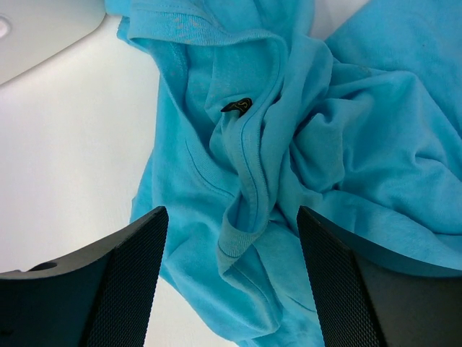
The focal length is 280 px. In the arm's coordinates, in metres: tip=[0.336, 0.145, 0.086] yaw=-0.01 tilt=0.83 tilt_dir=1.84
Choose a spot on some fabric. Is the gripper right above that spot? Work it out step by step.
Fabric: at (349, 133)
Where the gripper would land: (243, 204)
Error right in the image ≈ 0.061 m
Error up in the image ≈ 0.043 m
Image right, in the arm's axes = (cos(yaw), sin(yaw)) = (cos(-0.01), sin(-0.01)) = (1.000, -0.010)
Image up, in the arm's axes = (-sin(yaw), cos(yaw)) = (0.010, 1.000)
Move = error right · image right + error up · image up = 0.061 · (1.000, -0.010) + 0.043 · (0.010, 1.000) = (0.061, 0.042) m
Goal = tip + move = (0.336, 0.145) + (0.061, 0.042) = (0.397, 0.187) m
Distance to move = √(0.061² + 0.042²) = 0.074 m
Lined up (within 0.02 m)? 0.074 ≥ 0.02, so no
